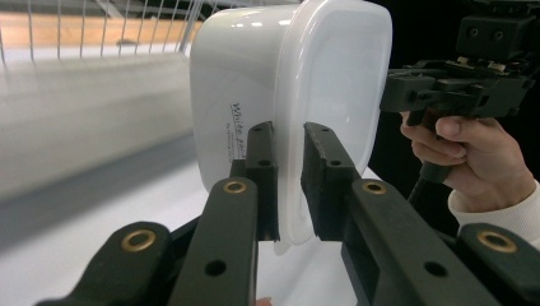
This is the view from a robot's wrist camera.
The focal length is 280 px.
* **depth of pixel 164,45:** 461 millimetres.
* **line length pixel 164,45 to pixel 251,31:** 386 millimetres.
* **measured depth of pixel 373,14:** 153 millimetres.
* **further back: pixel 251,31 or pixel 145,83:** Pixel 145,83.
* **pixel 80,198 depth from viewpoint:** 259 millimetres.
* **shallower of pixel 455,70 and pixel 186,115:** Pixel 455,70.
